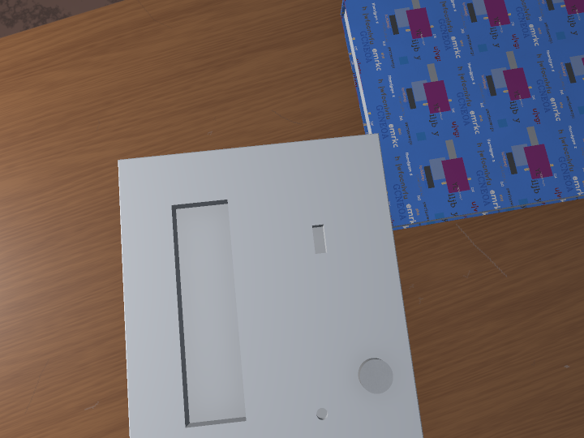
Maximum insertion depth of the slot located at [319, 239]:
7mm
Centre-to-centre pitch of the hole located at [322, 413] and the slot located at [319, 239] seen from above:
85mm
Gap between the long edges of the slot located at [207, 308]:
29mm
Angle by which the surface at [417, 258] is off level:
0 deg
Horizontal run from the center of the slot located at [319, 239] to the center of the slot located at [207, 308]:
67mm
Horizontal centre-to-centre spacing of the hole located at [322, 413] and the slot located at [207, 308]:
76mm
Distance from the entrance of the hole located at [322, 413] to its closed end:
4mm
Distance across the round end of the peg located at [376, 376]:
16mm
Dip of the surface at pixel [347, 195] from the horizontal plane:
0 deg
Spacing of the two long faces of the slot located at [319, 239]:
6mm
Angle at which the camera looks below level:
79 deg
